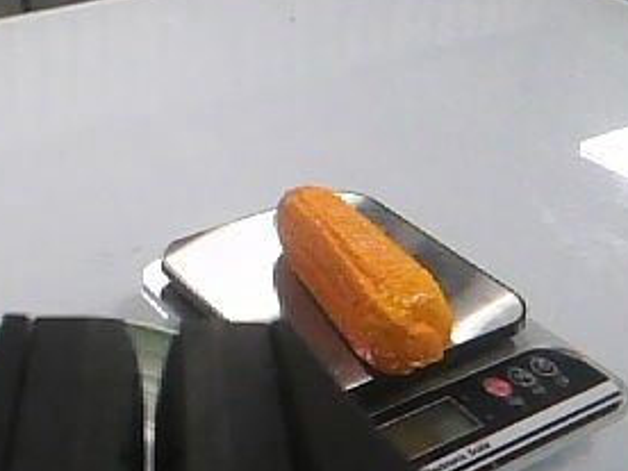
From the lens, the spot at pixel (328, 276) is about 0.52 m away.
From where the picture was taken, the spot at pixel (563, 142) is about 0.80 m away.
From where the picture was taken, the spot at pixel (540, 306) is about 0.63 m away.
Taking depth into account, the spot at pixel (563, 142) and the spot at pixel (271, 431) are 0.73 m apart.
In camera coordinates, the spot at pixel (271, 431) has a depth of 0.10 m.
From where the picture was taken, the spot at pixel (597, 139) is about 0.81 m away.
